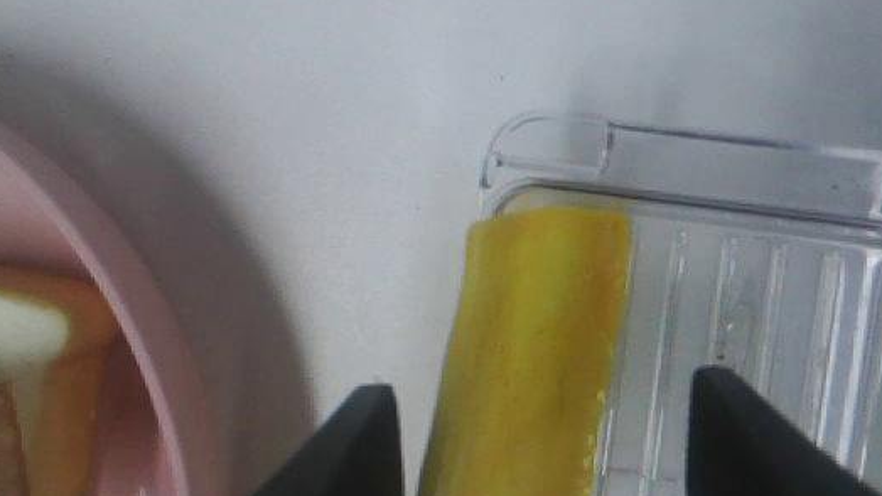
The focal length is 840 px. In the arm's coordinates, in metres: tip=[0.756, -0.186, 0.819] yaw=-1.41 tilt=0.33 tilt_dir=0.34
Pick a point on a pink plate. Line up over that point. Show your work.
Pink plate: at (155, 488)
Where the gripper would land: (539, 365)
Gap right in the image ≈ -0.085 m
Gap up in the image ≈ -0.033 m
Image right, in the arm's axes = (cos(yaw), sin(yaw)) = (cos(-1.41), sin(-1.41)) = (0.160, -0.987)
Image up, in the arm's axes = (-sin(yaw), cos(yaw)) = (0.987, 0.160)
Move = gap right * image right + gap up * image up = -0.085 * (0.160, -0.987) + (-0.033) * (0.987, 0.160) = (-0.046, 0.079) m
Target = tip + move = (0.756, -0.186) + (-0.046, 0.079) = (0.710, -0.107) m
Length of the move = sqrt((-0.046)^2 + 0.079^2) = 0.091 m
Lined up before moving (within 0.02 m)? 0.091 >= 0.02, so no
